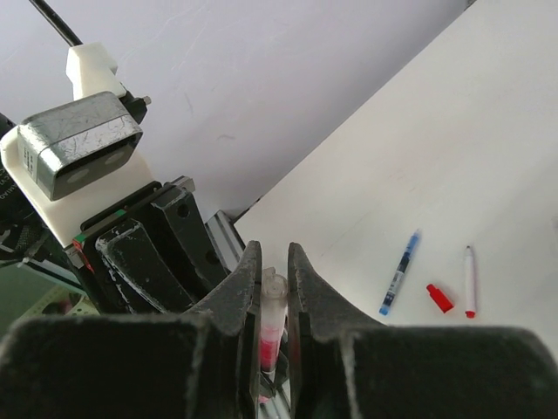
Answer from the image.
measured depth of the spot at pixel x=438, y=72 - 24 in
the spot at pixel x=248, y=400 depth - 3 in
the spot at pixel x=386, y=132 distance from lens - 24 in
